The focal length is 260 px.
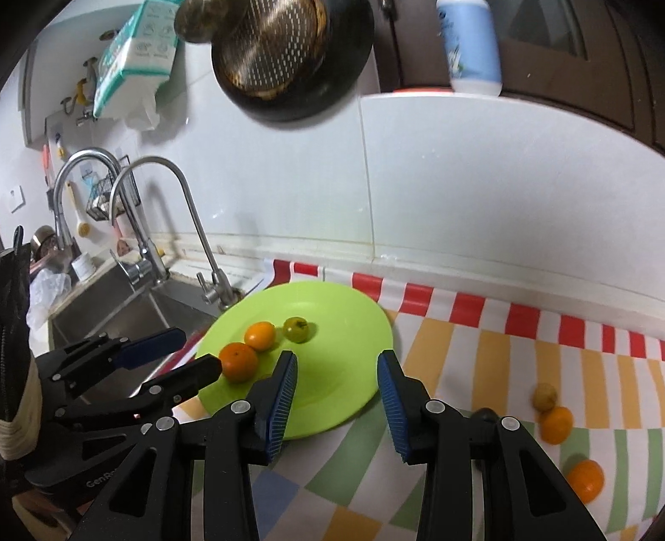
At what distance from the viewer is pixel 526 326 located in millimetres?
238

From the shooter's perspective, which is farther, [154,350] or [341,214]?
[341,214]

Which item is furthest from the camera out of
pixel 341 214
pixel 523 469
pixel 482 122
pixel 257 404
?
pixel 341 214

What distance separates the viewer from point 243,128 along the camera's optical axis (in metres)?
0.321

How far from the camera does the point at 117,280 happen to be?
59.3cm

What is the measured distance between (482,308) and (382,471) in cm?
21.1

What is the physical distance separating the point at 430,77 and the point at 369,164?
14.4 cm

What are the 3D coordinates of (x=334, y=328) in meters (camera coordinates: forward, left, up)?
(0.289, -0.003, -0.065)

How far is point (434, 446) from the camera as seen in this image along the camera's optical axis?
6.0 centimetres

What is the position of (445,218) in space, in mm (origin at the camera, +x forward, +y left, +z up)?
(268, -125, 59)

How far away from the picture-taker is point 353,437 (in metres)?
0.182

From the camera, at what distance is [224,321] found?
1.015ft

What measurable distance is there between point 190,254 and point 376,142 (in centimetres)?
48.2

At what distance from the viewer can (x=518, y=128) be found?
17.7 cm

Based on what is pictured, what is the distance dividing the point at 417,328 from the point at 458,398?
9.8 cm

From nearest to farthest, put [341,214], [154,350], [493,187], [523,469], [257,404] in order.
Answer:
[523,469], [257,404], [154,350], [493,187], [341,214]

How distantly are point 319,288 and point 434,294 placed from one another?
14.6cm

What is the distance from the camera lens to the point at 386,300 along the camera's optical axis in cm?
32.3

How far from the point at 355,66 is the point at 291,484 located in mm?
379

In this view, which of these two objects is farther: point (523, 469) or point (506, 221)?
point (506, 221)

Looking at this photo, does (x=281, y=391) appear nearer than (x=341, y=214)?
Yes

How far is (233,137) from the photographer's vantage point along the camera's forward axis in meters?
0.336

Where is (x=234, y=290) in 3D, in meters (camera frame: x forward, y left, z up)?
(0.413, 0.163, -0.032)
